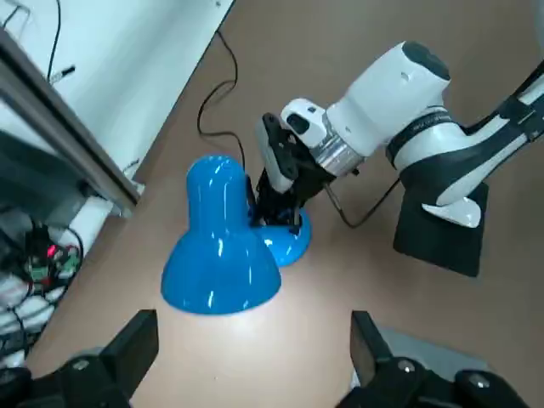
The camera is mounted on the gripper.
The gripper's remaining advance to be level with the blue cone lampshade seen at column 219, row 246 is 13.4 cm.
Relative to the gripper, the blue cone lampshade seen at column 219, row 246 is on the left.
